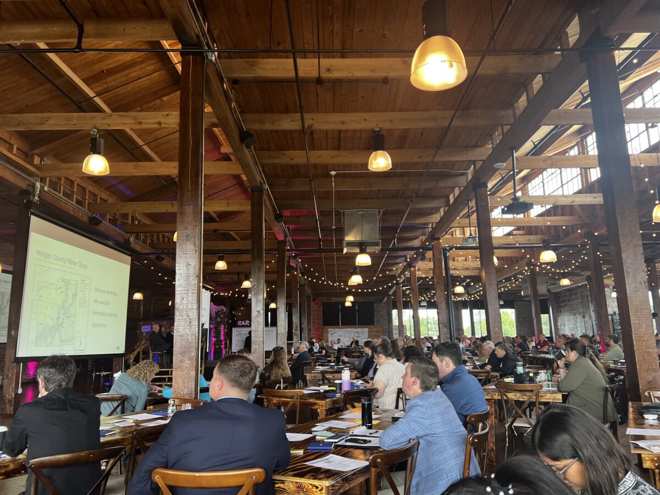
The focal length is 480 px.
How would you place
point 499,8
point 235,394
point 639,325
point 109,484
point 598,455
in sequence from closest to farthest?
1. point 598,455
2. point 235,394
3. point 109,484
4. point 639,325
5. point 499,8

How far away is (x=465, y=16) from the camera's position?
5406 mm

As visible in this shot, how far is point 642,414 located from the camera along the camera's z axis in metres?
3.56

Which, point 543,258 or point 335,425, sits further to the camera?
point 543,258

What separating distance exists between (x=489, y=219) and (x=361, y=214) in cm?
288

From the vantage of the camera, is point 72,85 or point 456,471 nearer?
point 456,471

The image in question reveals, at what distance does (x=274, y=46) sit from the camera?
576 centimetres

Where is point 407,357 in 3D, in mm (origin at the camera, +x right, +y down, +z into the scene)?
(1129, 1603, 6965)

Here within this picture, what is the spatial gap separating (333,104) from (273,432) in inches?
225

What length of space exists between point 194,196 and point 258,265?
13.3ft

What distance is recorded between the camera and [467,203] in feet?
34.1

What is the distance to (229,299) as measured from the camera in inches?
1024

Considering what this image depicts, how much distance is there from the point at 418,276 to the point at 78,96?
17476mm

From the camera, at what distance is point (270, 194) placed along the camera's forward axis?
32.4 ft

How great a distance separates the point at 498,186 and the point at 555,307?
1683 centimetres

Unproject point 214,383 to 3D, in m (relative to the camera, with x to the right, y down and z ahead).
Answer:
(-0.62, 0.73, 2.55)

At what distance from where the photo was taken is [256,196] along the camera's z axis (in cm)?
884

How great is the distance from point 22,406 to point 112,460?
2.05 feet

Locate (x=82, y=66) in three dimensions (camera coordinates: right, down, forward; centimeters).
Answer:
(-335, -244, 644)

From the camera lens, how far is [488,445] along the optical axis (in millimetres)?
5406

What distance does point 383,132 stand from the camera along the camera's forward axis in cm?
815

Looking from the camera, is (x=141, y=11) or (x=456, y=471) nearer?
(x=456, y=471)

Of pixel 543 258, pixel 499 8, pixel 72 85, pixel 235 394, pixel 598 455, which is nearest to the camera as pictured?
pixel 598 455
